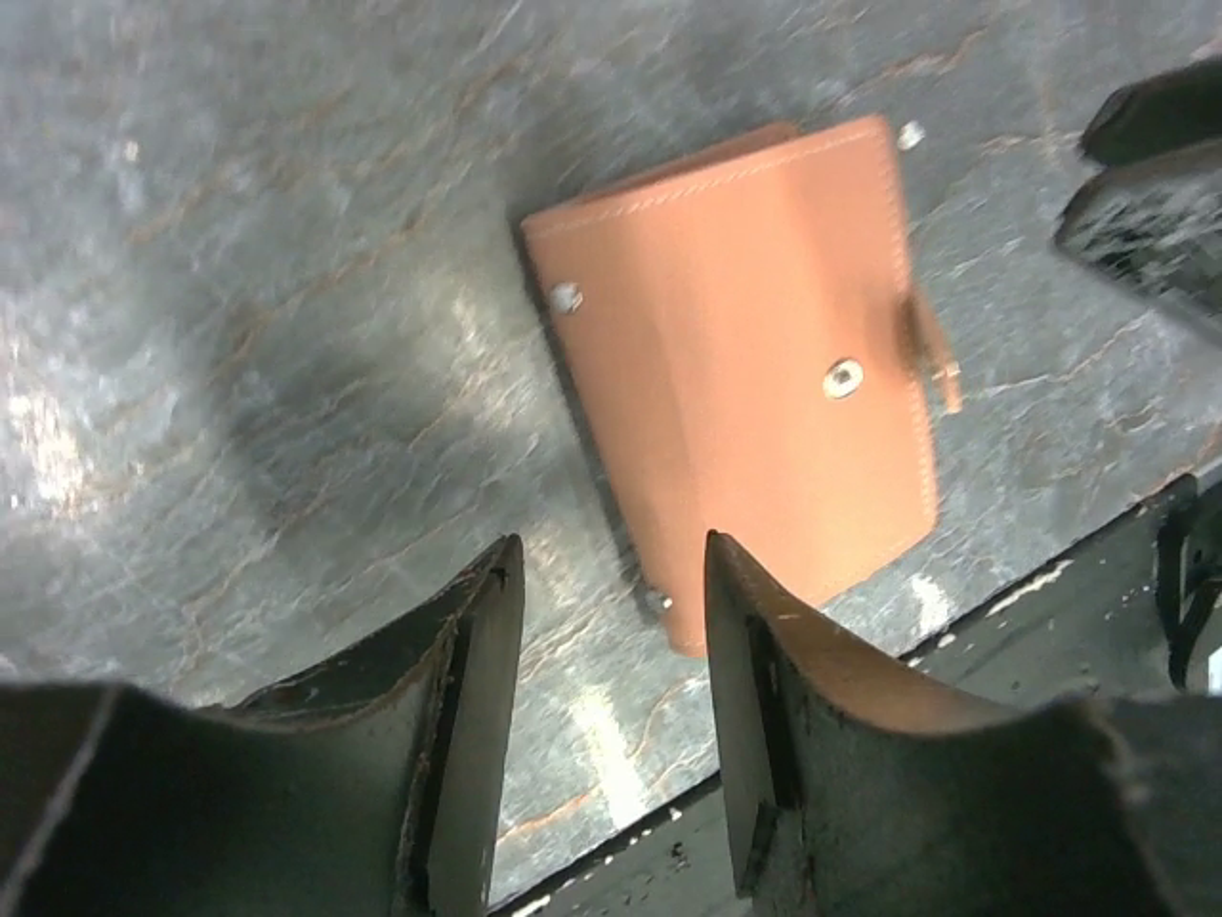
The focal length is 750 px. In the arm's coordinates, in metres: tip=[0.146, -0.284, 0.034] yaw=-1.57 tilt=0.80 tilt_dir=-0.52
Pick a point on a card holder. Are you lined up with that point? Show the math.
Card holder: pixel (749, 333)
Spot straight below the gripper: (563, 528)
Offset right in the image ≈ 0.033 m
Offset up in the image ≈ 0.044 m
Image right, in the arm's axes = (cos(yaw), sin(yaw)) = (cos(-1.57), sin(-1.57)) = (0.001, -1.000)
Image up, in the arm's axes = (-sin(yaw), cos(yaw)) = (1.000, 0.001)
Move = offset right × image right + offset up × image up = 0.033 × (0.001, -1.000) + 0.044 × (1.000, 0.001) = (0.044, -0.033) m
Goal = tip + move = (0.146, -0.284) + (0.044, -0.033) = (0.190, -0.317) m
Length of the move = √(0.044² + (-0.033)²) = 0.055 m
Lined up (within 0.02 m)? 0.055 ≥ 0.02, so no
